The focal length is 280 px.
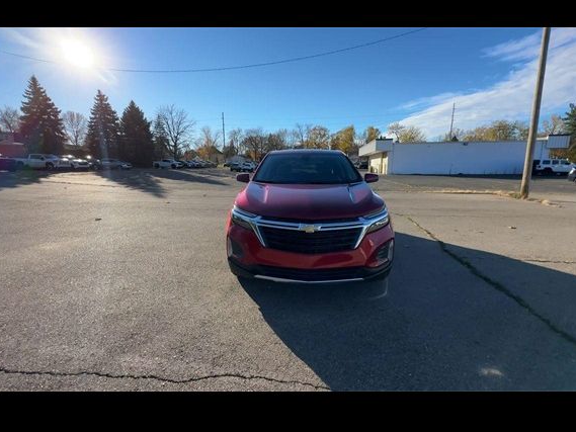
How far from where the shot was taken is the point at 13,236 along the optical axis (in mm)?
5563

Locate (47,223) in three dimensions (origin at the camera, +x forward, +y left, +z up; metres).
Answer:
(6.73, 5.99, -0.17)

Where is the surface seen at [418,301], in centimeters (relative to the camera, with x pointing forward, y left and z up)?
(323, -149, -98)

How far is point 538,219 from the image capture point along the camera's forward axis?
8.01 meters

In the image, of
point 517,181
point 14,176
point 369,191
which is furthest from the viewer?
point 517,181

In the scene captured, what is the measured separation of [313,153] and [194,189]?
12426 millimetres

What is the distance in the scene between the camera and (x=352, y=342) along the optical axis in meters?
2.50

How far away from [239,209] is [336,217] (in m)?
1.12

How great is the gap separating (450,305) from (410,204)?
26.3ft

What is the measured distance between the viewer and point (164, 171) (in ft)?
121

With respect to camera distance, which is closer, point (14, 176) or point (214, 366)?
point (214, 366)

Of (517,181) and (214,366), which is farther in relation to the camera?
(517,181)

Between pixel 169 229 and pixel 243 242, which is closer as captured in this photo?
pixel 243 242

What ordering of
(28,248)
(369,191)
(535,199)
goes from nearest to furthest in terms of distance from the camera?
1. (369,191)
2. (28,248)
3. (535,199)

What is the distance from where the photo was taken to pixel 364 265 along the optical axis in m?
2.89

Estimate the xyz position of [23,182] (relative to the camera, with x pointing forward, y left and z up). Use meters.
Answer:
(16.38, 16.08, 2.04)

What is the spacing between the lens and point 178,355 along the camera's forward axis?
2299 millimetres

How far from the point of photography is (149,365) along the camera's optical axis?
2.18 meters

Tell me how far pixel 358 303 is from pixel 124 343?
2.35 m

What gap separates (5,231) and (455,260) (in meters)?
9.01

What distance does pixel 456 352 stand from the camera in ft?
7.83

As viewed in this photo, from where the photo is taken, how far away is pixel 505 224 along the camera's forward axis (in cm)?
728

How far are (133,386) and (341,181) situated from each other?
3.28 metres
